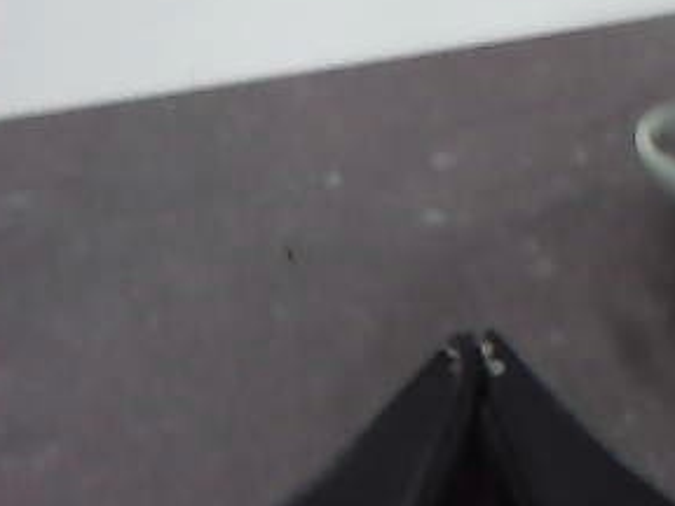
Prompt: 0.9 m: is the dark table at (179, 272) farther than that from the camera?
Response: No.

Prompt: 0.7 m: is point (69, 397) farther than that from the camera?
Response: No.

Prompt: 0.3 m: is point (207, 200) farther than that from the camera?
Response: Yes.

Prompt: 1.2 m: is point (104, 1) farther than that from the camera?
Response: No.

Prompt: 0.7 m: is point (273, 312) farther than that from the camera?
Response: No.

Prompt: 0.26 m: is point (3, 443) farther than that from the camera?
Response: Yes.

